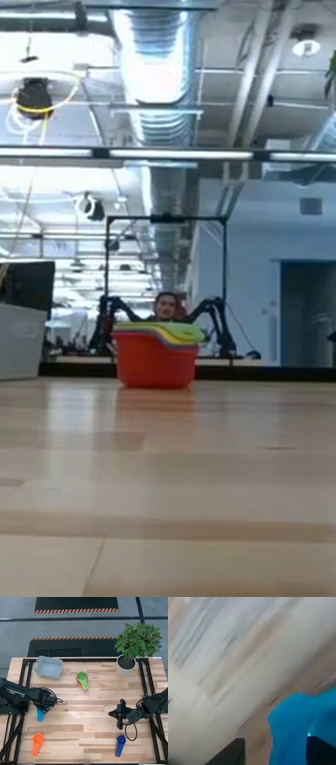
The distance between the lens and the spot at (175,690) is 15.6 cm.
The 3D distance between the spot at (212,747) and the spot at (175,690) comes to 4.2 cm.
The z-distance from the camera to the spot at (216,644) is 14.1 cm.
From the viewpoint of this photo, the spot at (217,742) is 15.9 cm away.
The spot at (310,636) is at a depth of 12.5 cm.
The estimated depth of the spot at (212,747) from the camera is 16.1 cm.
